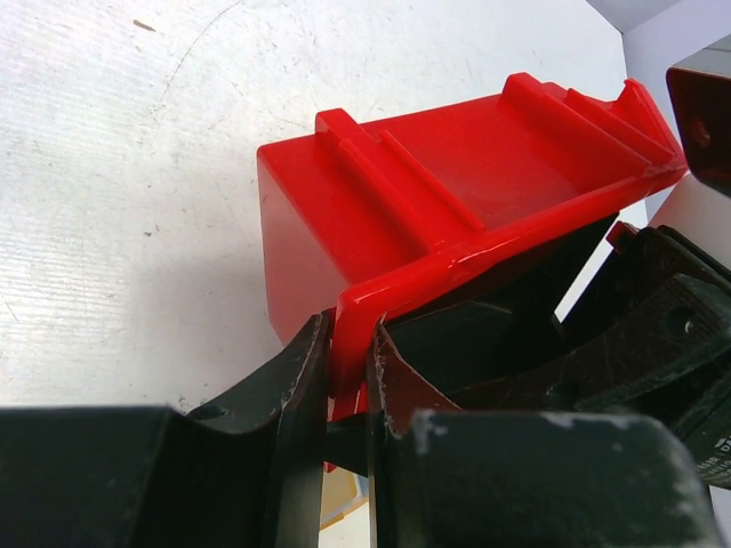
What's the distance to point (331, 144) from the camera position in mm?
151
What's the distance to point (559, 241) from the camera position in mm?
162
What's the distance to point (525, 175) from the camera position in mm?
153
